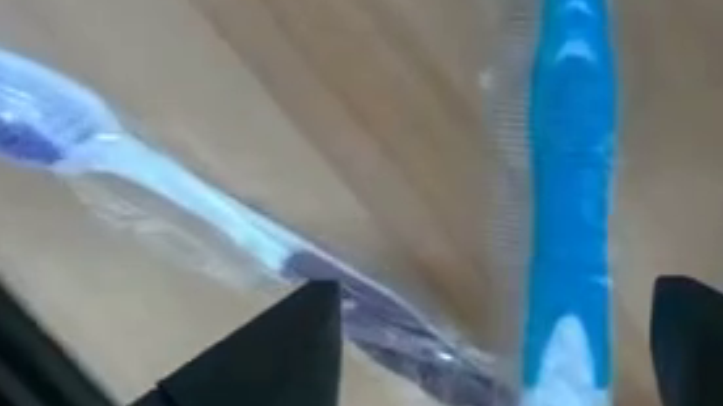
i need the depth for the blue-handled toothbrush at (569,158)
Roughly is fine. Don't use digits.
One hundred thirteen millimetres.
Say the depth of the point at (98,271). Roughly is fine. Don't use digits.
One hundred fifty-nine millimetres.
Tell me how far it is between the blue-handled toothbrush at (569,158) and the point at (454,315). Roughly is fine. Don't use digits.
Forty-two millimetres.
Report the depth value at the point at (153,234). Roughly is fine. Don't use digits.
One hundred fifty-two millimetres.
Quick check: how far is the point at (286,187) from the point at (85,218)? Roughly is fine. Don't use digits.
Thirty-nine millimetres.
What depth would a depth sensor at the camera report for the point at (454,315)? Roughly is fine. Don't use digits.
One hundred forty-four millimetres.
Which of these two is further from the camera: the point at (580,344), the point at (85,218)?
The point at (85,218).
